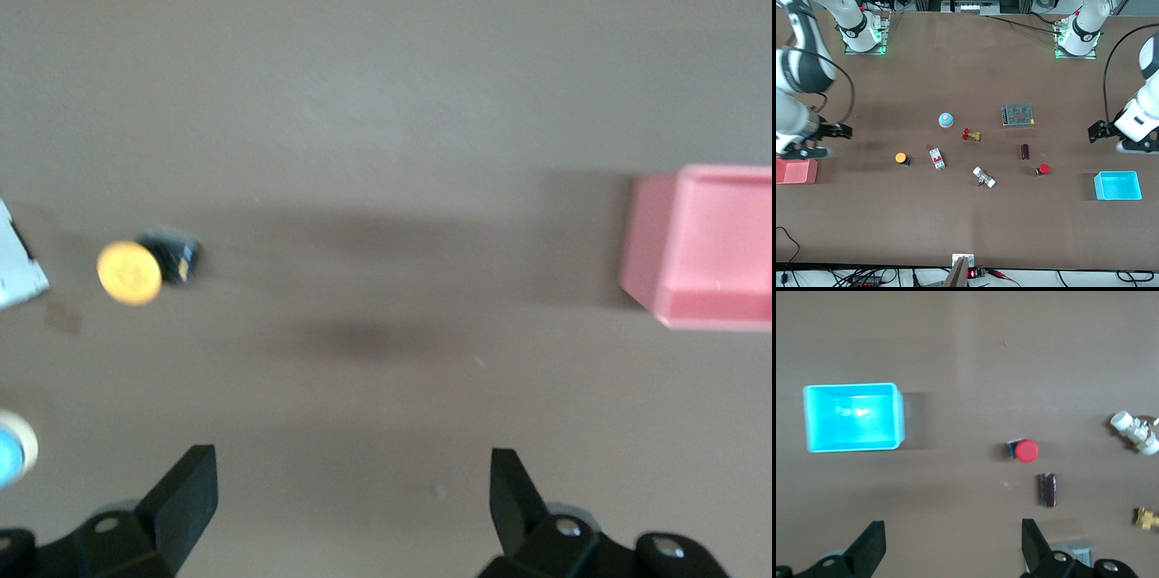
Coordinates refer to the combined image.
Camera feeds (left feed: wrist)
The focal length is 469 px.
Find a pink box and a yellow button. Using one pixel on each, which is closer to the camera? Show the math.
Pink box: at (706, 245), depth ≈ 38.5 cm
Yellow button: at (129, 272), depth ≈ 30.1 cm
Compare the depths: 30.1 < 38.5
Answer: yellow button
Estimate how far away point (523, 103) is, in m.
0.354
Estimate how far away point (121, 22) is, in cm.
33.3
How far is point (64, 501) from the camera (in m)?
0.433
